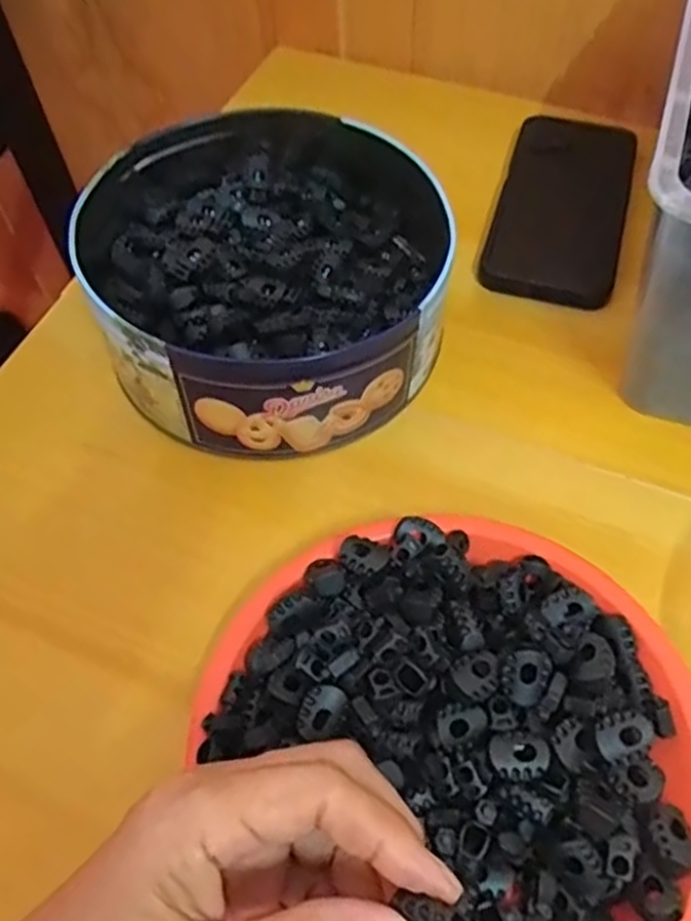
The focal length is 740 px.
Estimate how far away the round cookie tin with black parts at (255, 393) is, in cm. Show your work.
Edges: (69, 254), (453, 254)
Physical size across the line of sight ≈ 21.5 cm
Apparent size = 453 - 69 = 384 px
Distance from the camera = focal length · physical size / apparent size = 740 · 21.5 / 384 = 41.4 cm
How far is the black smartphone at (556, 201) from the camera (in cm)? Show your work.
Edges: (578, 120), (542, 302)
Physical size across the line of sight ≈ 12.1 cm
Apparent size = √((578 - 542)² + (302 - 120)²) = 186 px
Distance from the camera = focal length · physical size / apparent size = 740 · 12.1 / 186 = 48.1 cm
